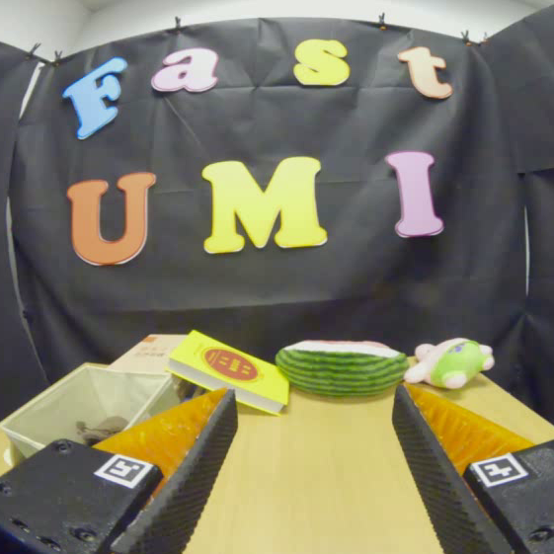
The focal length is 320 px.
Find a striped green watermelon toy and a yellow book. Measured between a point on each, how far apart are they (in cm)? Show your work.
Striped green watermelon toy: at (342, 365), depth ~ 64.7 cm
Yellow book: at (227, 370), depth ~ 64.5 cm
Difference across the image ~ 24.3 cm
Depth difference = 64.7 - 64.5 = 0.2 cm
Total distance = sqrt(difference across the image**2 + depth difference**2) = sqrt(24.3**2 + 0.2**2) = 24.3 cm
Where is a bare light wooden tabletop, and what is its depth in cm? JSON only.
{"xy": [314, 497], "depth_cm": 36.8}
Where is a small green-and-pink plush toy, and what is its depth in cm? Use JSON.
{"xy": [454, 362], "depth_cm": 63.3}
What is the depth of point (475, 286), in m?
1.022
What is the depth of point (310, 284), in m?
0.965
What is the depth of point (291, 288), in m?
0.958
